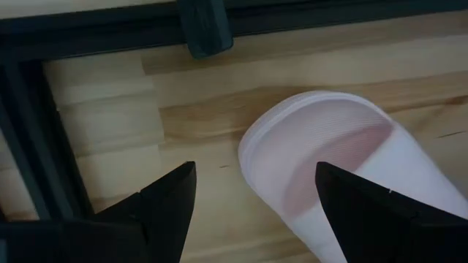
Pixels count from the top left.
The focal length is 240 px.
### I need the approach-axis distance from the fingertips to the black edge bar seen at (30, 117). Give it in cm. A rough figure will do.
About 3 centimetres along the axis.

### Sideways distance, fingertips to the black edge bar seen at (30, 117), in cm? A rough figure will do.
It comes to 13 centimetres to the left.

